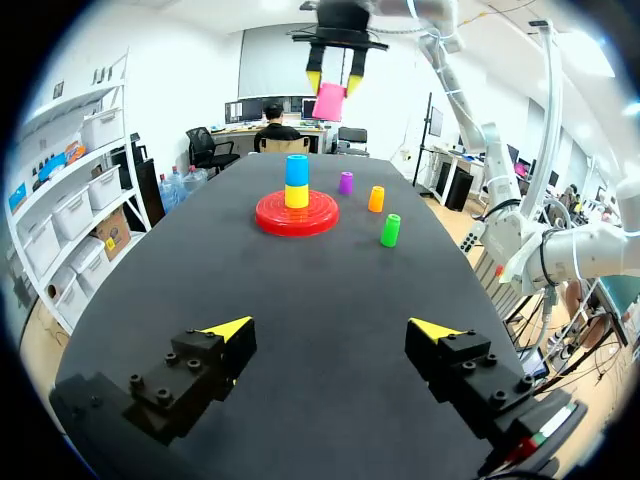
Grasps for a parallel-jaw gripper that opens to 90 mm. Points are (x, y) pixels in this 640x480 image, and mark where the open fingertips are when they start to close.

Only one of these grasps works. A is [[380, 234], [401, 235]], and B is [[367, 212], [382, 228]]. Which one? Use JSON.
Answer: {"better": "A", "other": "misses"}

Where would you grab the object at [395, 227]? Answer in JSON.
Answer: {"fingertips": [[377, 229], [402, 236]]}

